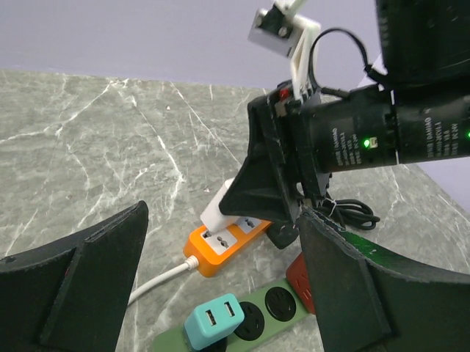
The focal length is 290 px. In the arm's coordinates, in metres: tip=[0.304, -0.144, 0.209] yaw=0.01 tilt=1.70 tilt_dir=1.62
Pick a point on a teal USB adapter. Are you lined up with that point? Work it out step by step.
Teal USB adapter: pixel (214, 319)
Spot straight below the gripper: (160, 336)
Error right in the picture ≈ 0.033 m
Error up in the picture ≈ -0.006 m, after correcting for the viewing angle (in raw pixels, the point is above the landing spot)
Picture right, in the arm's axes = (cos(yaw), sin(yaw)) = (cos(0.01), sin(0.01)) = (1.000, 0.010)
Picture up, in the arm's axes = (-sin(yaw), cos(yaw)) = (-0.010, 1.000)
Move = error right · picture right + error up · picture up = 0.033 · (1.000, 0.010) + (-0.006) · (-0.010, 1.000) = (0.033, -0.006) m
New position = tip + move = (0.304, -0.144) + (0.033, -0.006) = (0.337, -0.150) m
Length of the move = √(0.033² + (-0.006)²) = 0.034 m
Lined up (within 0.02 m)? 0.034 ≥ 0.02, so no
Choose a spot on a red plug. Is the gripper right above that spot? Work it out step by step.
Red plug: pixel (296, 274)
Spot straight below the gripper: (160, 336)
Error right in the picture ≈ 0.127 m
Error up in the picture ≈ 0.061 m
Picture right, in the arm's axes = (cos(yaw), sin(yaw)) = (cos(0.01), sin(0.01)) = (1.000, 0.010)
Picture up, in the arm's axes = (-sin(yaw), cos(yaw)) = (-0.010, 1.000)
Move = error right · picture right + error up · picture up = 0.127 · (1.000, 0.010) + 0.061 · (-0.010, 1.000) = (0.126, 0.062) m
New position = tip + move = (0.304, -0.144) + (0.126, 0.062) = (0.430, -0.082) m
Length of the move = √(0.126² + 0.062²) = 0.140 m
Lined up (within 0.02 m)? 0.140 ≥ 0.02, so no
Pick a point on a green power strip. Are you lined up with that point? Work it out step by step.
Green power strip: pixel (170, 340)
Spot straight below the gripper: (160, 336)
Error right in the picture ≈ 0.007 m
Error up in the picture ≈ -0.011 m
Picture right, in the arm's axes = (cos(yaw), sin(yaw)) = (cos(0.01), sin(0.01)) = (1.000, 0.010)
Picture up, in the arm's axes = (-sin(yaw), cos(yaw)) = (-0.010, 1.000)
Move = error right · picture right + error up · picture up = 0.007 · (1.000, 0.010) + (-0.011) · (-0.010, 1.000) = (0.007, -0.011) m
New position = tip + move = (0.304, -0.144) + (0.007, -0.011) = (0.311, -0.155) m
Length of the move = √(0.007² + (-0.011)²) = 0.013 m
Lined up (within 0.02 m)? 0.013 < 0.02, so yes
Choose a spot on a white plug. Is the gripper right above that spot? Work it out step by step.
White plug: pixel (214, 220)
Spot straight below the gripper: (160, 336)
Error right in the picture ≈ 0.026 m
Error up in the picture ≈ 0.093 m
Picture right, in the arm's axes = (cos(yaw), sin(yaw)) = (cos(0.01), sin(0.01)) = (1.000, 0.010)
Picture up, in the arm's axes = (-sin(yaw), cos(yaw)) = (-0.010, 1.000)
Move = error right · picture right + error up · picture up = 0.026 · (1.000, 0.010) + 0.093 · (-0.010, 1.000) = (0.025, 0.093) m
New position = tip + move = (0.304, -0.144) + (0.025, 0.093) = (0.329, -0.051) m
Length of the move = √(0.025² + 0.093²) = 0.096 m
Lined up (within 0.02 m)? 0.096 ≥ 0.02, so no
